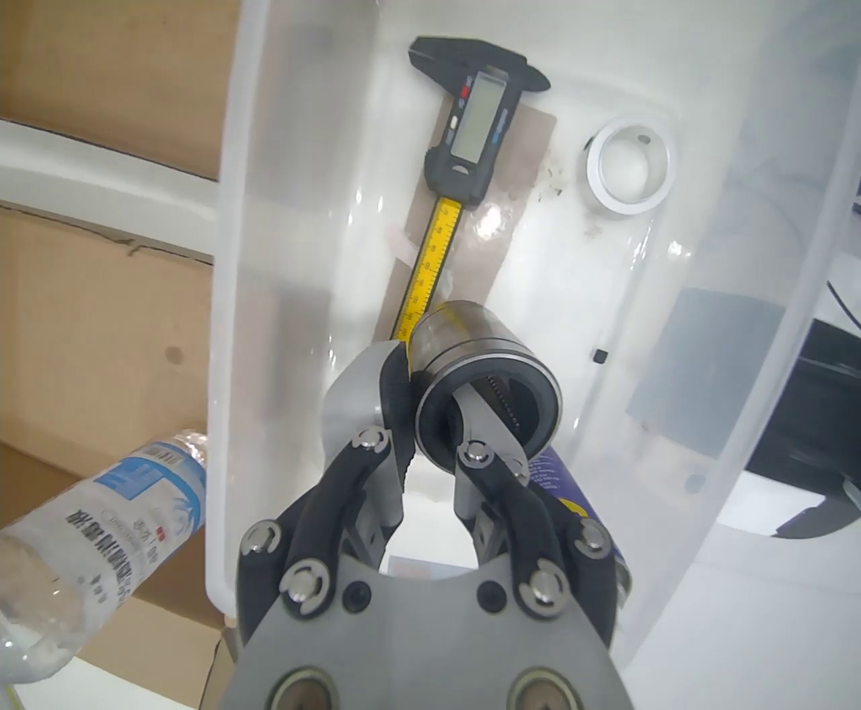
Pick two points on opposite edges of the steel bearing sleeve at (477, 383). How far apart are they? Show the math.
True size ≈ 5.2 cm
Opposite edges: (413, 390), (553, 376)
Size in the image = √((553 - 413)² + (390 - 376)²) = 141 px
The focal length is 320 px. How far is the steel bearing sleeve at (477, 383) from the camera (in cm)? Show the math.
Depth = focal length · true size / size in the image = 320 · 5.2 / 141 = 11.8 cm
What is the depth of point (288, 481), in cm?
20.0
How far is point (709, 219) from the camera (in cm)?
17.4
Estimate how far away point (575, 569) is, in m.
0.067
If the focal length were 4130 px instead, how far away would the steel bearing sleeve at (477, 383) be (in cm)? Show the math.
Depth = focal length · true size / size in the image = 4130 · 5.2 / 141 = 152.3 cm
